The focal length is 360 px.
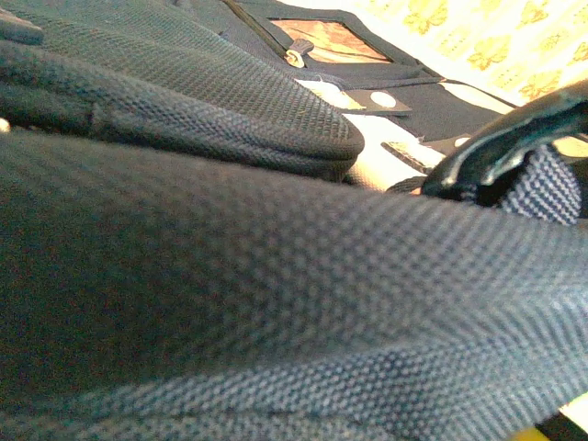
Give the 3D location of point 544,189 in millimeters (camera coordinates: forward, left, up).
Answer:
(64, -44, 6)

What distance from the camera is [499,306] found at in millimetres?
52

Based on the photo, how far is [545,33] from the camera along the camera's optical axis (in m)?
0.549

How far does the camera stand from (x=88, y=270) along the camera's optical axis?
4.4 cm

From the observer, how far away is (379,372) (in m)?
0.053

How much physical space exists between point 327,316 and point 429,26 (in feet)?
1.997

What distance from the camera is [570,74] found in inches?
24.34

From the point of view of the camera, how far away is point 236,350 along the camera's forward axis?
48 mm

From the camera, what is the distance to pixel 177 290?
0.149 ft

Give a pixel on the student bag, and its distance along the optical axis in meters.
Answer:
[276,276], 0.048 meters

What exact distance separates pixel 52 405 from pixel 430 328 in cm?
5.2

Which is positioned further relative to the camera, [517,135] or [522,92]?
[522,92]

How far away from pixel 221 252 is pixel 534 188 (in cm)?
5.6

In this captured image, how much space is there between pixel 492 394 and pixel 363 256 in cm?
3.1

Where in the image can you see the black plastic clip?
(504,152)

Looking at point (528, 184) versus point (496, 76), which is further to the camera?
point (496, 76)

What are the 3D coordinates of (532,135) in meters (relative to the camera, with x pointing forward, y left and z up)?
(0.063, -0.042, 0.015)

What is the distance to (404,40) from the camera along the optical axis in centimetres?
52.8

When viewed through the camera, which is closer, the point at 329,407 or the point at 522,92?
the point at 329,407
